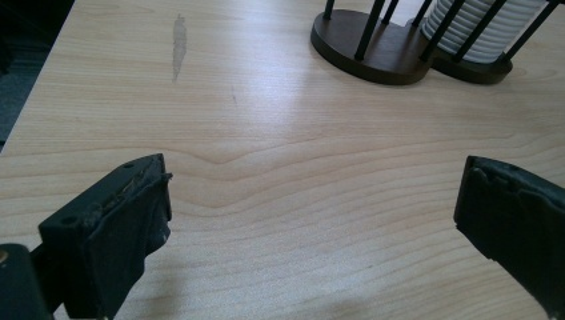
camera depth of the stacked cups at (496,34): 9.4 inches
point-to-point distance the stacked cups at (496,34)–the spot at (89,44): 12.2 inches
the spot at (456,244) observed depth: 5.5 inches
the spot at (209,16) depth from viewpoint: 9.5 inches
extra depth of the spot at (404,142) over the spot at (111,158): 2.0 inches
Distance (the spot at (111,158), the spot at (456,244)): 6.7 inches
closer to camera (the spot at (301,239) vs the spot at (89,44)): The spot at (301,239)
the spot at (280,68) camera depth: 8.3 inches
